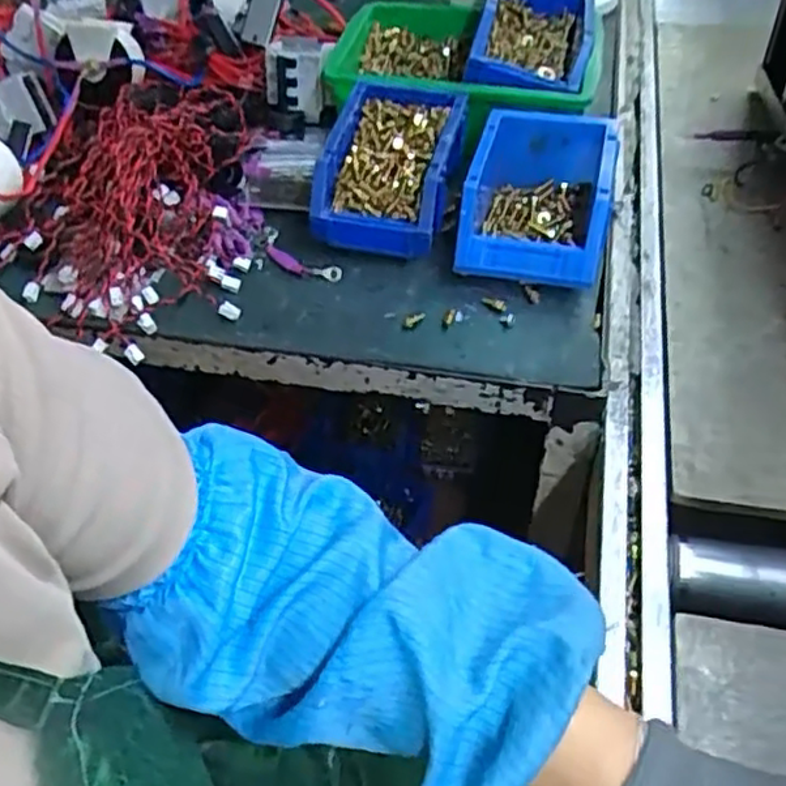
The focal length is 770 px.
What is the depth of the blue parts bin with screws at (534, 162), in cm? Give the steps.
Edges: (547, 113), (526, 283)
True size ≈ 14.1 cm
Size in the image = √((547 − 526)² + (283 − 113)²) = 171 px
Distance from the camera = focal length × true size ÷ size in the image = 770 × 14.1 ÷ 171 = 63.5 cm
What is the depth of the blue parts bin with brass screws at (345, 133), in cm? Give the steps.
Edges: (400, 86), (371, 254)
True size ≈ 14.9 cm
Size in the image = √((400 − 371)² + (254 − 86)²) = 170 px
Distance from the camera = focal length × true size ÷ size in the image = 770 × 14.9 ÷ 170 = 67.5 cm
